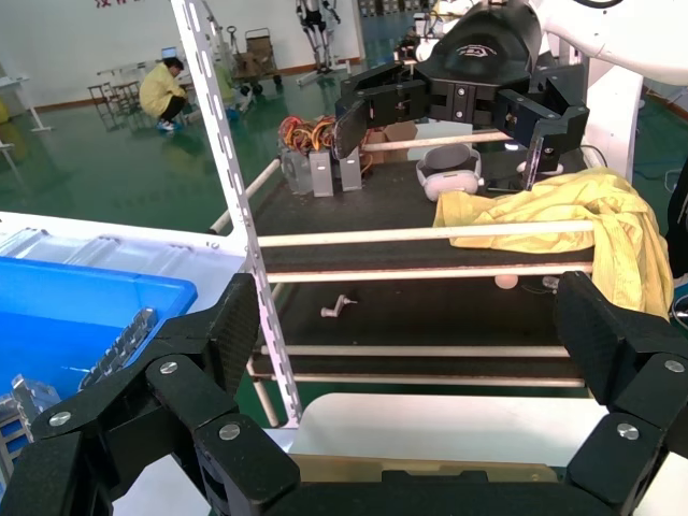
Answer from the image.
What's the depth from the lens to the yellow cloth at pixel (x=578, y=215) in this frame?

40.7 inches

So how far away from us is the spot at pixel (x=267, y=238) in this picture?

52.2 inches

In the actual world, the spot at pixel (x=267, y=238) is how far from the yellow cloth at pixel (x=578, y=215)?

31.7 inches

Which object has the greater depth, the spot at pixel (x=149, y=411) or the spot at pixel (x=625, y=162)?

the spot at pixel (x=625, y=162)

